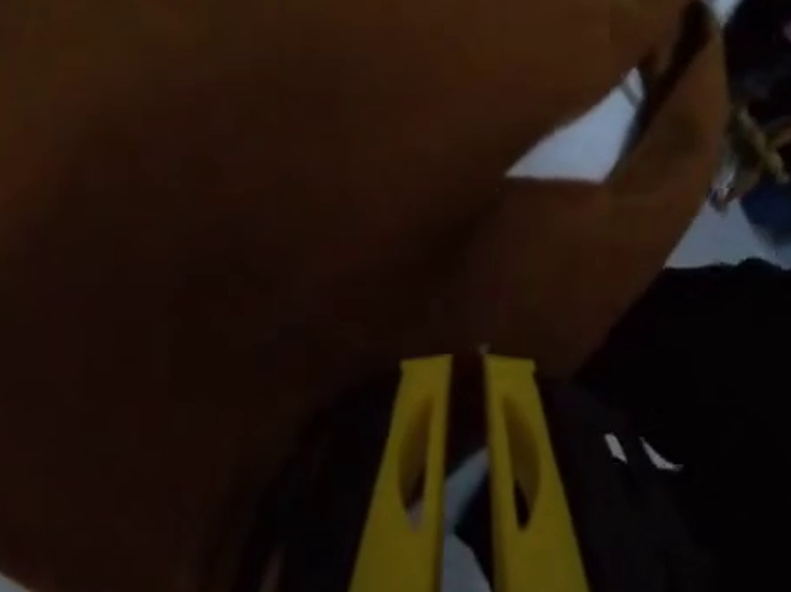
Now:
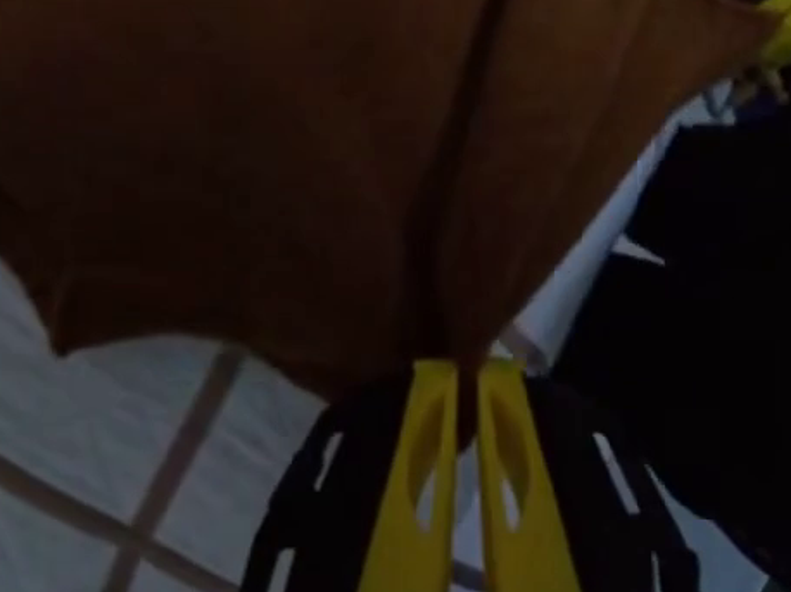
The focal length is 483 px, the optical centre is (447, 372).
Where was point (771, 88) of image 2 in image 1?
[772, 172]
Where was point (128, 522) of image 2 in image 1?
out of view
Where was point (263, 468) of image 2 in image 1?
out of view
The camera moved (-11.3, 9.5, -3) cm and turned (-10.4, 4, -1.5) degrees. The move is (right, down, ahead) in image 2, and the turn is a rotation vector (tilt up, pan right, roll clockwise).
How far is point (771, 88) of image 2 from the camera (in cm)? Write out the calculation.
Match in image 1: (772, 172)
Lens distortion: too large to triangulate
Estimated depth ~ 107.2 cm
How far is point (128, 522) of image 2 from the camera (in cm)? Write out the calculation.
Match in image 1: out of view, so can't triangulate
Estimated depth ~ 17.8 cm
